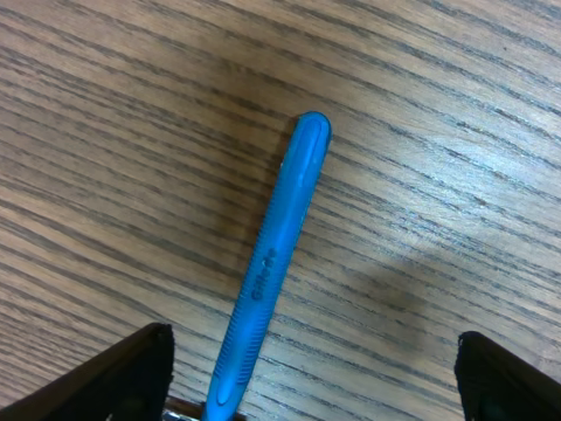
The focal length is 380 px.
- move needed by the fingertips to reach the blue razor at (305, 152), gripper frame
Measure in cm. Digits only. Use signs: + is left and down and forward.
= 0.1, -4.2, 2.7
